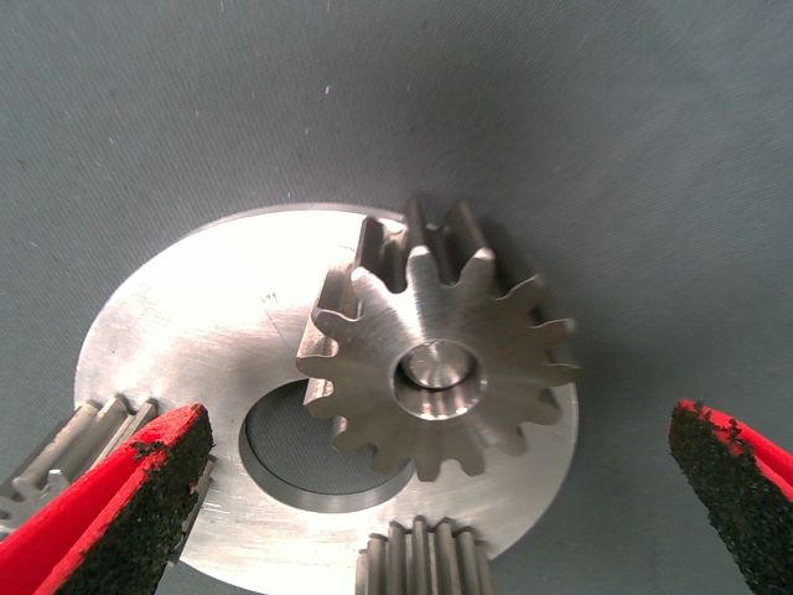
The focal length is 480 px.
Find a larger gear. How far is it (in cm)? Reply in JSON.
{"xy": [430, 372], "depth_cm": 8.9}
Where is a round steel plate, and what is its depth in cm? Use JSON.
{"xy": [205, 325], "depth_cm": 11.1}
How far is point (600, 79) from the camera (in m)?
0.10
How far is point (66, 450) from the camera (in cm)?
10.4
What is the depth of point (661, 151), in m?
0.10
